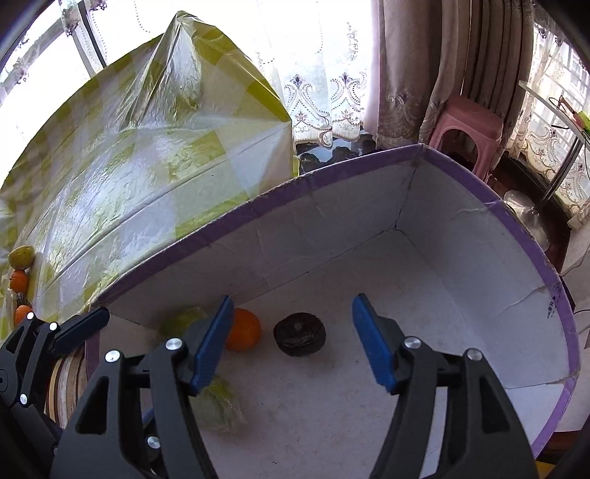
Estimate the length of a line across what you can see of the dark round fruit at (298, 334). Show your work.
Actual span ≈ 3.8 cm
Opposite edges: (276, 342), (324, 326)
Apparent span = √((324 − 276)² + (342 − 326)²) = 51 px
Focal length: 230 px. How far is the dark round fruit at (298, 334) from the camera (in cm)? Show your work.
Depth = focal length × actual span / apparent span = 230 × 3.8 / 51 = 17.1 cm
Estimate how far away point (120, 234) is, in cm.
15.3
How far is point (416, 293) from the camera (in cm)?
19.9
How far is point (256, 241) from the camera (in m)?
0.162
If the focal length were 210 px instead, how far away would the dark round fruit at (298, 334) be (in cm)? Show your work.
Depth = focal length × actual span / apparent span = 210 × 3.8 / 51 = 15.6 cm
